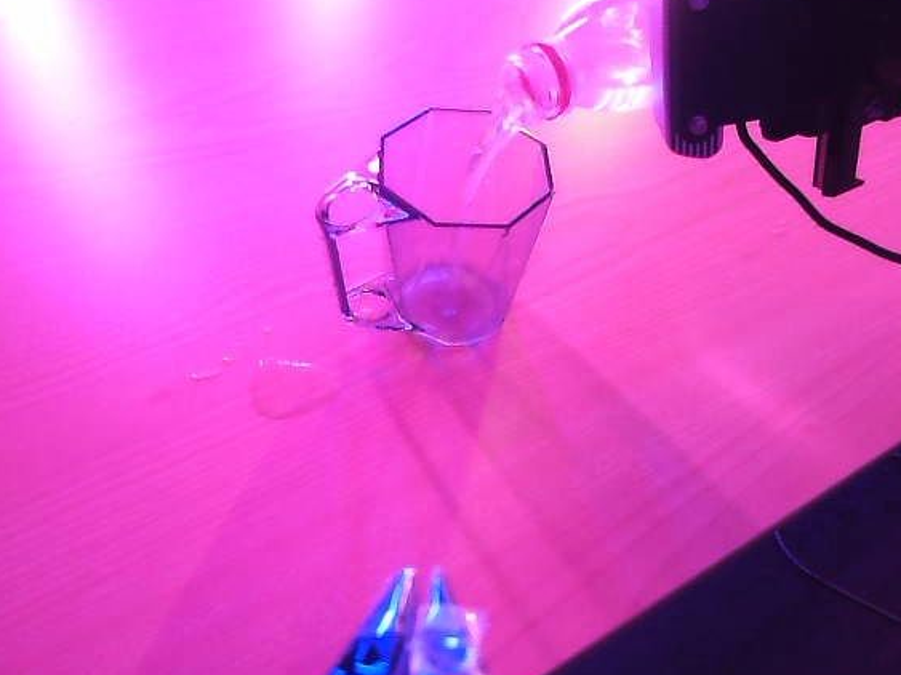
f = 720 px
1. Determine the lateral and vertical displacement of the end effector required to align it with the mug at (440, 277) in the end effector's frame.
Go 17 millimeters to the left and 69 millimeters down.
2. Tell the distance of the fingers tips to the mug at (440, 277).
Estimated at 245 millimeters.
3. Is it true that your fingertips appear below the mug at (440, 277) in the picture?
Yes.
